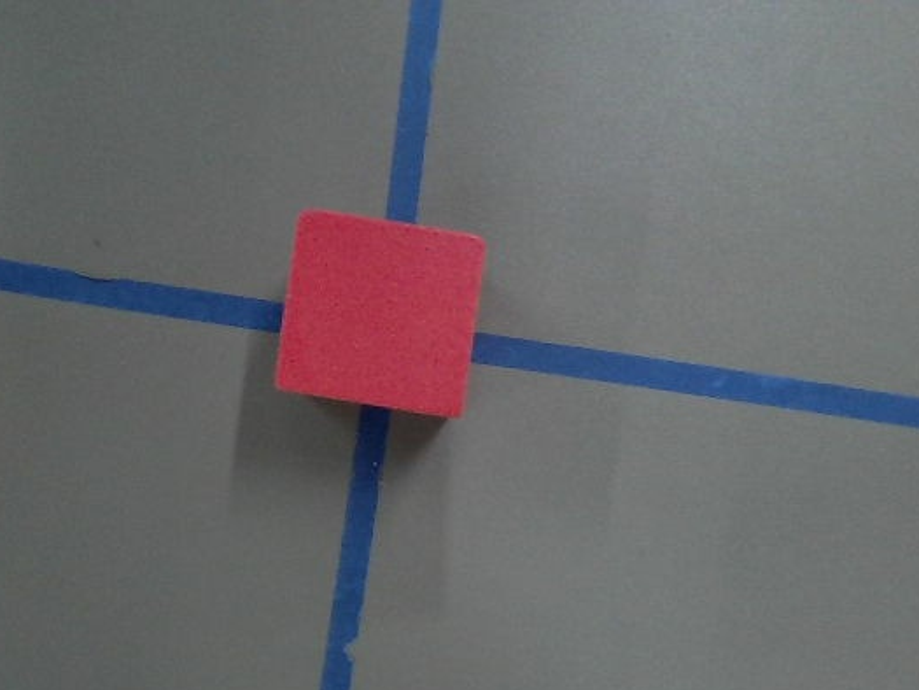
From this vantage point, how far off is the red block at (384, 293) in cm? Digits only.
20.6
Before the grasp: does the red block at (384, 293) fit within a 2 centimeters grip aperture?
no
